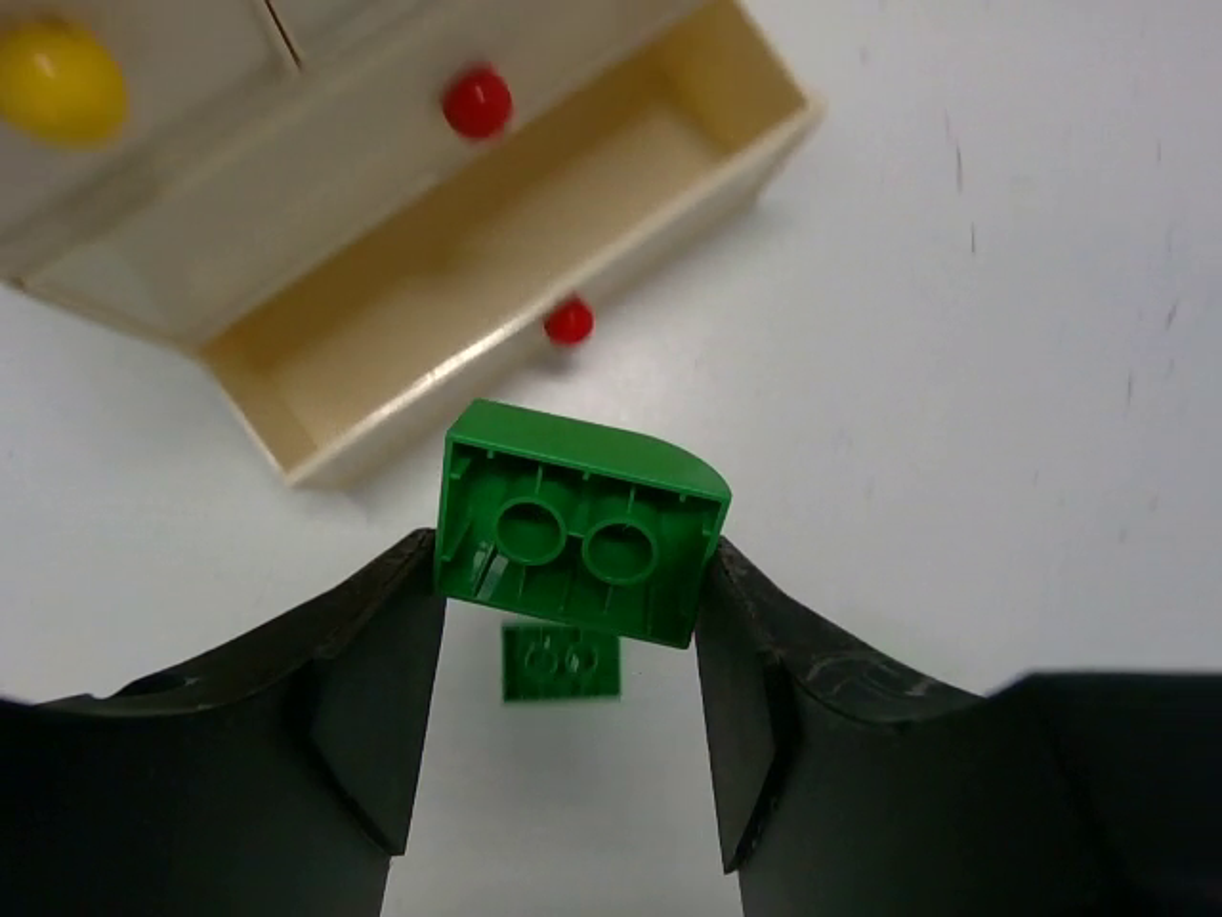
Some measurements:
For an observer way out past the green brick at (583, 526) and the red knob, facing the camera, which would be the foreground object, the red knob or the green brick at (583, 526)? Format: JSON
=> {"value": "the red knob"}
Discarding the one that sits higher in the picture, which of the red knob or the green brick at (583, 526) is kept? Format: JSON
=> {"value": "the green brick"}
If the green brick at (583, 526) and the red knob swapped places, would the green brick at (583, 526) look bigger to the camera afterward? Format: JSON
=> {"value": "no"}
